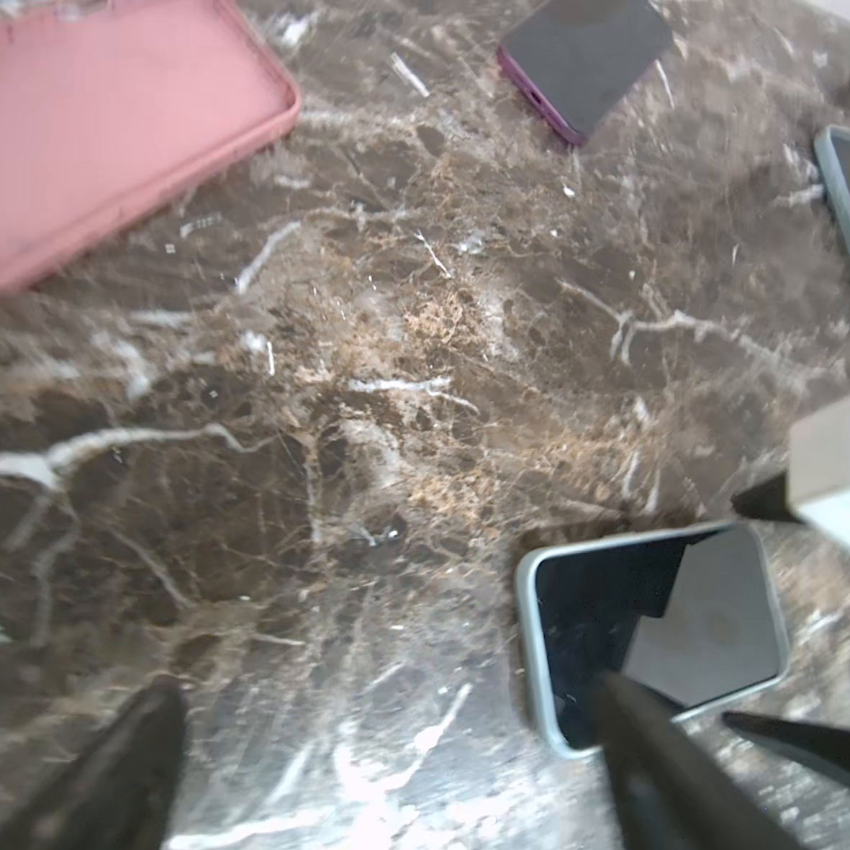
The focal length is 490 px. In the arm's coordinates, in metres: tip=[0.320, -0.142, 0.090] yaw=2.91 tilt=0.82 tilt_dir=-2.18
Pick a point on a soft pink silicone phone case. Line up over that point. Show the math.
Soft pink silicone phone case: at (20, 133)
Going straight down, the gripper lands at: (298, 655)
Gap right in the picture ≈ -0.107 m
Gap up in the picture ≈ 0.167 m
Picture right, in the arm's axes = (cos(yaw), sin(yaw)) = (cos(2.91), sin(2.91)) = (-0.973, 0.230)
Picture up, in the arm's axes = (-sin(yaw), cos(yaw)) = (-0.230, -0.973)
Move = gap right · picture right + gap up · picture up = -0.107 · (-0.973, 0.230) + 0.167 · (-0.230, -0.973) = (0.066, -0.187) m
Goal = tip + move = (0.320, -0.142) + (0.066, -0.187) = (0.386, -0.329) m
Length of the move = √(0.066² + (-0.187)²) = 0.198 m
Lined up before moving (within 0.02 m)? 0.198 ≥ 0.02, so no
